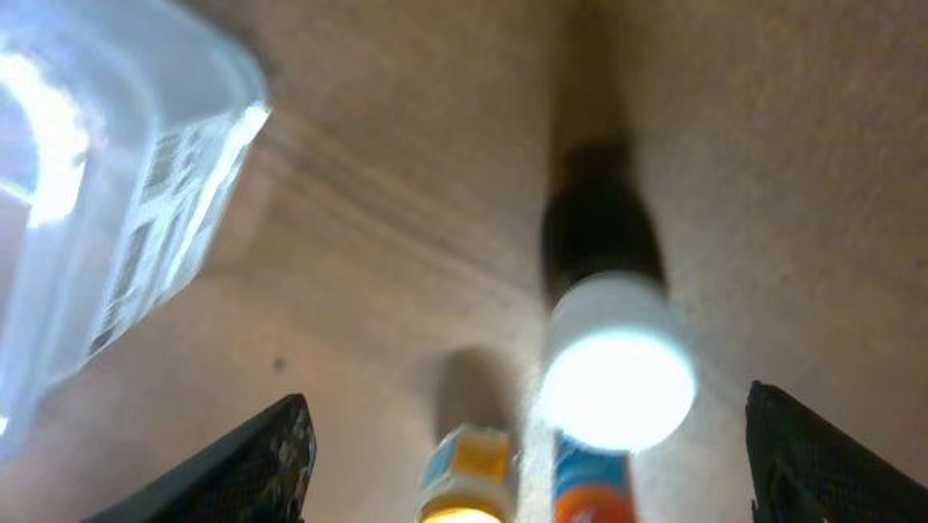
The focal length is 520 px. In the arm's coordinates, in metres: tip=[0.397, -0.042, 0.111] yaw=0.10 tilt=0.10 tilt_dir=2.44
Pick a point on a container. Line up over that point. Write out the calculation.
Container: pixel (133, 92)
Spot straight below the gripper: (531, 217)
Gap right in the picture ~ -0.088 m
Gap up in the picture ~ 0.055 m
Picture right, in the arm's axes = (cos(yaw), sin(yaw)) = (cos(0.10), sin(0.10)) = (0.995, 0.100)
Picture up, in the arm's axes = (-sin(yaw), cos(yaw)) = (-0.100, 0.995)
Move = gap right * picture right + gap up * picture up = -0.088 * (0.995, 0.100) + 0.055 * (-0.100, 0.995) = (-0.093, 0.046) m
Goal = tip + move = (0.397, -0.042) + (-0.093, 0.046) = (0.304, 0.004) m
Distance to move = sqrt((-0.093)**2 + 0.046**2) = 0.104 m
Lined up to begin with (within 0.02 m)? 0.104 >= 0.02, so no
